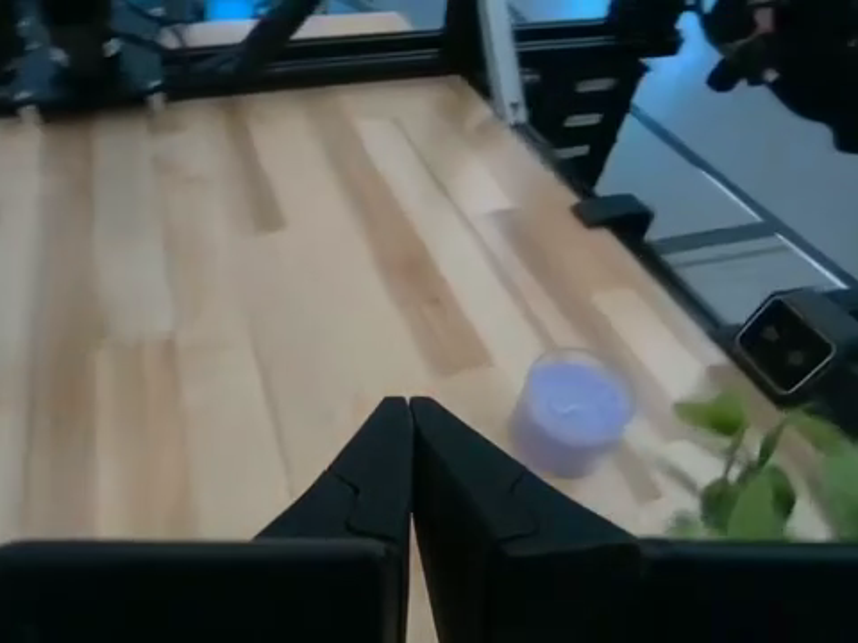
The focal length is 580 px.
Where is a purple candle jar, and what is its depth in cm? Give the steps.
Location: (574, 404)
Edge pixels: (520, 395), (622, 433)
Apparent size = sqrt((622 - 520)^2 + (433 - 395)^2) = 109 px
Physical size: about 5.0 cm
Depth = focal length * physical size / apparent size = 580 * 5.0 / 109 = 26.6 cm
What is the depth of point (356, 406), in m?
0.32
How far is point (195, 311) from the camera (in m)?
0.36
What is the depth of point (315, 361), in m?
0.34
